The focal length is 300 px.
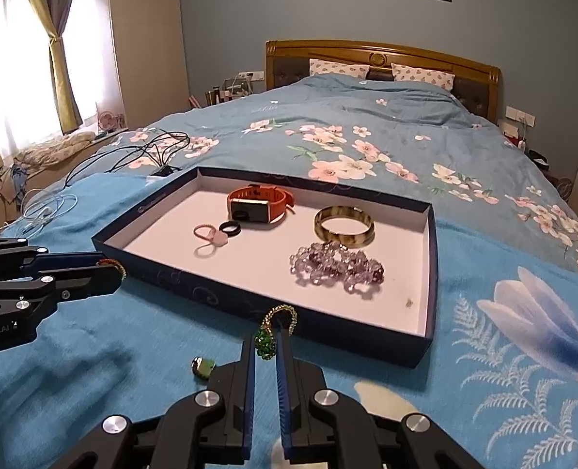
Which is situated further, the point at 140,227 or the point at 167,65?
the point at 167,65

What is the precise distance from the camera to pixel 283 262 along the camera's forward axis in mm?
259

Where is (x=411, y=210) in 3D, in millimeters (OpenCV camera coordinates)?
(132, -28, 303)

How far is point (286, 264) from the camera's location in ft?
0.84

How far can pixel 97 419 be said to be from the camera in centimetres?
12.8

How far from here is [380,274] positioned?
237 mm

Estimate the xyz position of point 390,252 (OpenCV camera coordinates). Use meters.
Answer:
(0.096, 0.016, 0.270)

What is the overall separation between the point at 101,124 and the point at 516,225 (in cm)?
282.8

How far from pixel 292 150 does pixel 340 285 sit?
17.88 inches

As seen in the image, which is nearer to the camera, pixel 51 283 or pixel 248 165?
pixel 51 283

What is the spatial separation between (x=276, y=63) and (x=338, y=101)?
3.853 ft

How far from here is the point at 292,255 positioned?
0.26 m

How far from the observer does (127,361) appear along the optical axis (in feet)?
0.55

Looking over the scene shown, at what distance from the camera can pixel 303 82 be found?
6.185 feet

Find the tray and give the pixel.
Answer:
(427, 321)

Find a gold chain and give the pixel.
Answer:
(267, 335)

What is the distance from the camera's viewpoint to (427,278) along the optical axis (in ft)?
0.73

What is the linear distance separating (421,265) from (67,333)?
1.033 feet

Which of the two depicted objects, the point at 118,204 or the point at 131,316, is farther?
the point at 118,204
